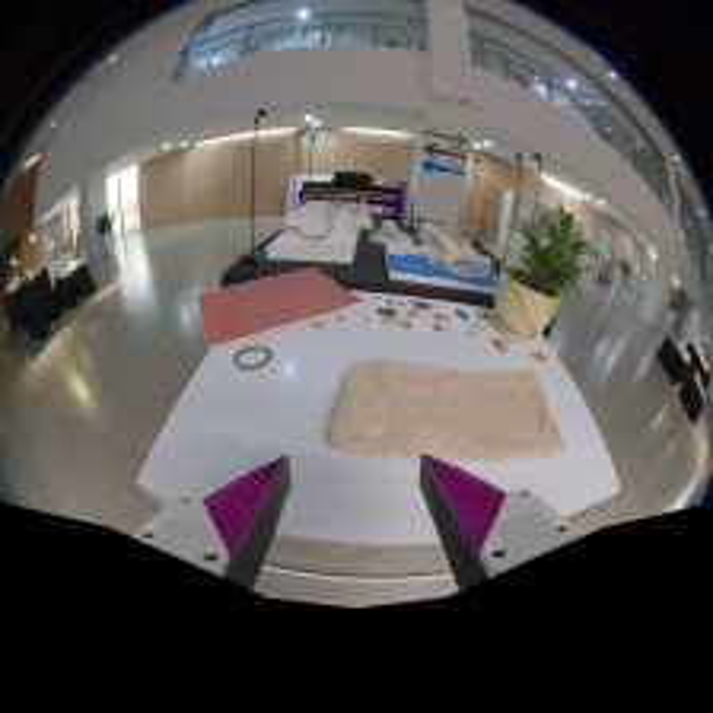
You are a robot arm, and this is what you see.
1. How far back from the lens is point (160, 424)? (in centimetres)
116.8 centimetres
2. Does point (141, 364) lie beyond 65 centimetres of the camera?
Yes
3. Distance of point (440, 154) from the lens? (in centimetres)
268.7 centimetres
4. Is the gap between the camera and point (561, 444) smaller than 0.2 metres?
No
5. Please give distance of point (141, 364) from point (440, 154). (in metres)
3.812 metres
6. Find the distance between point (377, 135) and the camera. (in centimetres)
412.5 centimetres
